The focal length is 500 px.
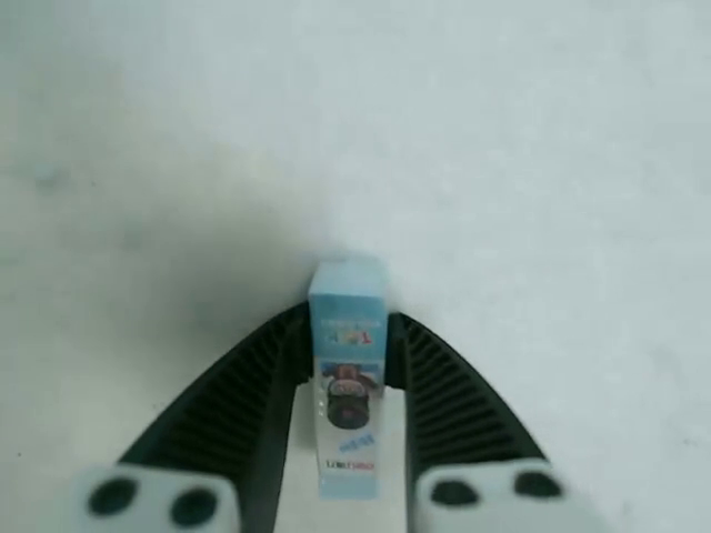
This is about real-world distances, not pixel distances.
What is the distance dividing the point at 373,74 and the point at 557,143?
0.129ft

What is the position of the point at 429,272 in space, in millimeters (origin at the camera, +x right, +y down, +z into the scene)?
(14, 1, 113)

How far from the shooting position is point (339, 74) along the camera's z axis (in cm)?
9.7

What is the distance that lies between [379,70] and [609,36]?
43 millimetres

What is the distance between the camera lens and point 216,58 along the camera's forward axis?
0.316ft

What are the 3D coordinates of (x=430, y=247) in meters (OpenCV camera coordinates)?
(0.014, -0.004, 0.110)

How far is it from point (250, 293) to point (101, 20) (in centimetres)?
6.1

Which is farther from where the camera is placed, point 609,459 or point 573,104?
point 609,459

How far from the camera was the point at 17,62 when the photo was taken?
0.320 ft

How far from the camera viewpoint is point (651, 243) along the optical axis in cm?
10.9

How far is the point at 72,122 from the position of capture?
102 millimetres

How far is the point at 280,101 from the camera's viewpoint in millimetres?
99

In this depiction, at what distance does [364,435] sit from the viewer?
0.403 ft

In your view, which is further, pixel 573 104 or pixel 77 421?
pixel 77 421

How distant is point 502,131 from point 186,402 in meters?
0.080

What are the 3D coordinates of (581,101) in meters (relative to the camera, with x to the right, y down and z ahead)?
(0.042, -0.032, 0.098)

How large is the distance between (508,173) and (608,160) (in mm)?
20

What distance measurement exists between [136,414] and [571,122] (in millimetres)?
124

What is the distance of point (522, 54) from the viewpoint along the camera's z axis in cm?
9.5

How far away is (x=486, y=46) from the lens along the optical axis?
0.094m
